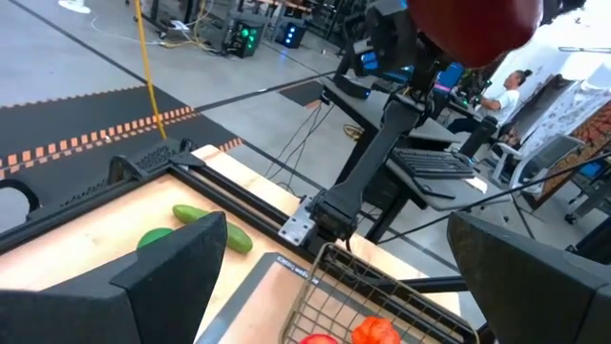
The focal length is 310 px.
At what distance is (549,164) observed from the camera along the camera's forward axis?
296.2 centimetres

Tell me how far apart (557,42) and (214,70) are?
15.193 ft

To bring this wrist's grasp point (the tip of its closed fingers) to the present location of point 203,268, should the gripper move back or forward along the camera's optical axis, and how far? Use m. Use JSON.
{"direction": "back", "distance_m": 0.020}

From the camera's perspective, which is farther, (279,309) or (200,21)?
(200,21)

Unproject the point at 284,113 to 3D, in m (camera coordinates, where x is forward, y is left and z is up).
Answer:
(3.521, 0.273, 0.700)

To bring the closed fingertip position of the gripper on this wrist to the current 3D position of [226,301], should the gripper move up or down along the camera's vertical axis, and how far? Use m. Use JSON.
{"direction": "down", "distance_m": 0.183}

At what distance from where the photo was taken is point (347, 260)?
656 mm

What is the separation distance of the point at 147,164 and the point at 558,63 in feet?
17.93

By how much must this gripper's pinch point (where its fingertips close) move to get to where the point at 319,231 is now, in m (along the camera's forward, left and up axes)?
(0.523, -0.013, -0.097)

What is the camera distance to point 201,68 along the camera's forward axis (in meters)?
3.63

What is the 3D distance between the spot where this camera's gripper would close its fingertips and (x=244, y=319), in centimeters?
43.8

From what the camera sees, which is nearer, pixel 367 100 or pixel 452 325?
pixel 452 325

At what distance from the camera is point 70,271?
430 millimetres

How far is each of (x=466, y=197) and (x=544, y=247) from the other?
1.14 metres

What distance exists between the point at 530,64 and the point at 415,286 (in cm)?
516.8

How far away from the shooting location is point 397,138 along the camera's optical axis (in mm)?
626

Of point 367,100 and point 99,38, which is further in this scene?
point 99,38

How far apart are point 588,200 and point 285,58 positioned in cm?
520.2

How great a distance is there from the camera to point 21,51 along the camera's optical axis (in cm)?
235.6

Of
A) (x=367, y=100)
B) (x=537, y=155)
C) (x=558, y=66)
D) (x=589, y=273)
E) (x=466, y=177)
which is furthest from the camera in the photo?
(x=558, y=66)

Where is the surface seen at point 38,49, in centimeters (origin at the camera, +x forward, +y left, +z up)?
(247.9, 218.1, 101.7)

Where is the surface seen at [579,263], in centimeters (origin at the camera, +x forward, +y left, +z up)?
(6.7, -6.0, -1.9)

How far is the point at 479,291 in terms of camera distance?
0.292 feet

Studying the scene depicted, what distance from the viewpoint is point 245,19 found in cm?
441.2

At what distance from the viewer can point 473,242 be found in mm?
92

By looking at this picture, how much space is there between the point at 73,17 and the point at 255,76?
2035mm

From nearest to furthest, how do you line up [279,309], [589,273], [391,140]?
[589,273]
[279,309]
[391,140]
